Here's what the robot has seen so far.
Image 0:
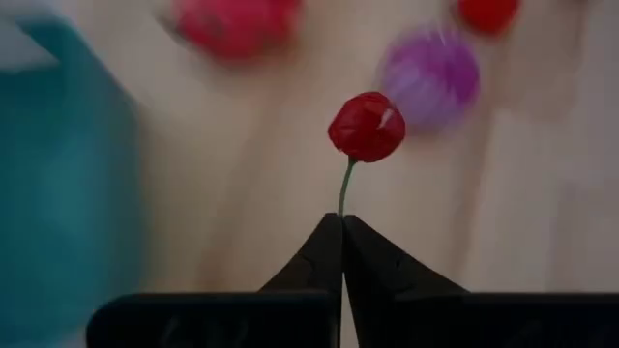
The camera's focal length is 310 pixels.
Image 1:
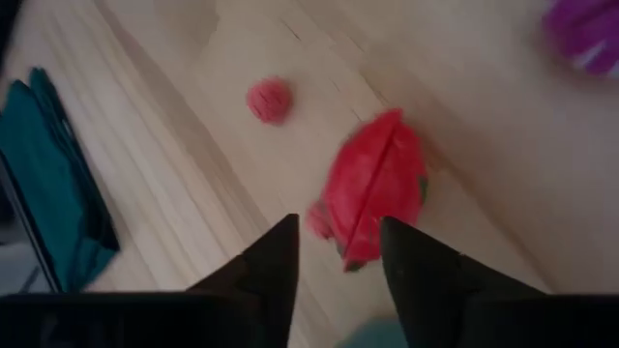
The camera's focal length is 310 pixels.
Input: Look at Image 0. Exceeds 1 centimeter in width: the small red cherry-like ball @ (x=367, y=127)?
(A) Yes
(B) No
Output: (A) Yes
